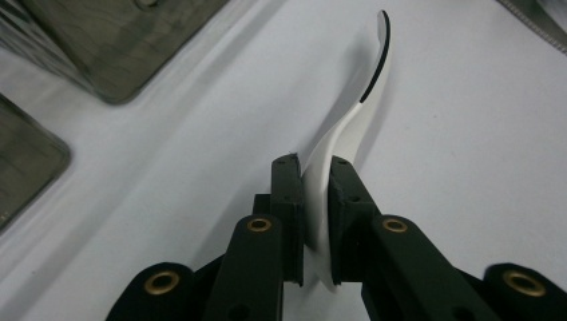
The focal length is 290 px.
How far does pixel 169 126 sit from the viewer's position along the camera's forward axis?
141 mm

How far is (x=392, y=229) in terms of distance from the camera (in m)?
0.068

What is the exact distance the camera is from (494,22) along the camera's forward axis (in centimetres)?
18.1

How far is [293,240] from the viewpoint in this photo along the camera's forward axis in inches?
2.96

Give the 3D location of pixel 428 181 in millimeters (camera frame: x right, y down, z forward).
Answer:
(67, 9, 133)

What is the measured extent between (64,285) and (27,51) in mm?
112

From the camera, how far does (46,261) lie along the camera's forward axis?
11.3 centimetres

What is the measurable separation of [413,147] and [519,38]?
0.365 feet

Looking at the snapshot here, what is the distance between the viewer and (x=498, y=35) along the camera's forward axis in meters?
0.176

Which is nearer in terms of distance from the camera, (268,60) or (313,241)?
(313,241)

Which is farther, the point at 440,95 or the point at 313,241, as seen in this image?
the point at 440,95

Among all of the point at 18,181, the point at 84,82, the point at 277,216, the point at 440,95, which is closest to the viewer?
the point at 277,216

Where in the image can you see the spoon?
[348,127]

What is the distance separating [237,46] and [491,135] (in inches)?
5.60

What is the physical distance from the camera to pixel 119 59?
0.127m

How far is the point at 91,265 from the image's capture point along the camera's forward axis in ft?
0.371

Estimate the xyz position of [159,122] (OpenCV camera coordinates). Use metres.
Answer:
(-0.060, -0.019, 0.141)

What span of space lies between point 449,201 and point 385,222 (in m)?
0.077
